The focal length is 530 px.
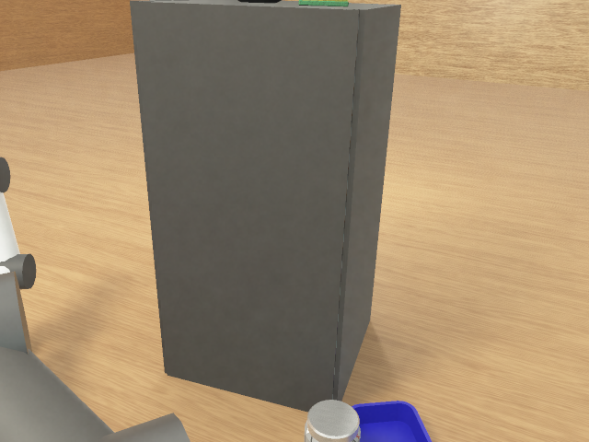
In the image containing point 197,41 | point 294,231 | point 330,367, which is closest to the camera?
point 197,41

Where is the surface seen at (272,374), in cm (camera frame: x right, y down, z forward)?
(-3.3, 23.1, 79.3)

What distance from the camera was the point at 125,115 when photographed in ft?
8.390

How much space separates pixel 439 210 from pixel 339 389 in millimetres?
895

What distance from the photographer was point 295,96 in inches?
24.32

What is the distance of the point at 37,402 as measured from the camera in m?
0.323

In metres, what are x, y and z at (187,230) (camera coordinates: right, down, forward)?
(-0.151, 0.014, 0.742)

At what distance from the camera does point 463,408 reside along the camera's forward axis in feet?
2.676

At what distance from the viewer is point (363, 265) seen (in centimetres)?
83.3

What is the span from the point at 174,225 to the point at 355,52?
34.8 centimetres

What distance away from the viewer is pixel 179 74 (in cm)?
65.4

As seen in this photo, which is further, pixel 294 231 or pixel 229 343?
pixel 229 343

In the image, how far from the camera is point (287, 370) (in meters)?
0.781

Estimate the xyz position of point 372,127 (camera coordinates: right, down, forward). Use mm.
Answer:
(105, -126, 711)

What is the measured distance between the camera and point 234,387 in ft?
2.721

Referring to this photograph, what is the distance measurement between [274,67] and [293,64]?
23 millimetres

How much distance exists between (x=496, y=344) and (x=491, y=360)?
0.051 m

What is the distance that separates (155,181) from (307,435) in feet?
1.270

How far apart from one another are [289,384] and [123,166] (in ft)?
4.234

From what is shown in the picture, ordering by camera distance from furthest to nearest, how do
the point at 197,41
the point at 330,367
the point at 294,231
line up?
the point at 330,367 > the point at 294,231 > the point at 197,41

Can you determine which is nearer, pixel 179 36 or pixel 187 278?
pixel 179 36

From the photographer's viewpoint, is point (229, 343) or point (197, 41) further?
point (229, 343)

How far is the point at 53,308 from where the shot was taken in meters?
1.038
